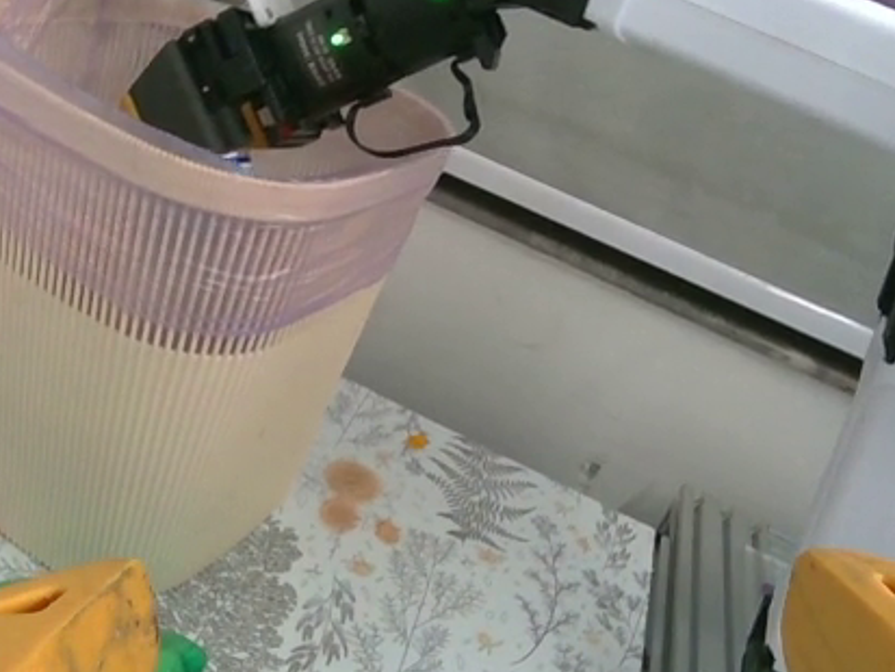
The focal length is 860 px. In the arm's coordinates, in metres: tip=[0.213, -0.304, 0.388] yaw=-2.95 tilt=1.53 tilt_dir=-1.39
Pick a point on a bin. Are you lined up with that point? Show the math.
Bin: pixel (137, 345)
Spot straight below the gripper: below the image
Gap right in the image ≈ -0.105 m
Gap up in the image ≈ 0.285 m
Image right, in the arm's axes = (cos(yaw), sin(yaw)) = (cos(-2.95), sin(-2.95)) = (-0.982, -0.190)
Image up, in the arm's axes = (-sin(yaw), cos(yaw)) = (0.190, -0.982)
Move = gap right × image right + gap up × image up = -0.105 × (-0.982, -0.190) + 0.285 × (0.190, -0.982) = (0.157, -0.260) m
Goal = tip + move = (0.213, -0.304) + (0.157, -0.260) = (0.370, -0.564) m
Distance to move = √(0.157² + (-0.260)²) = 0.304 m
Lined up (within 0.02 m)? 0.304 ≥ 0.02, so no
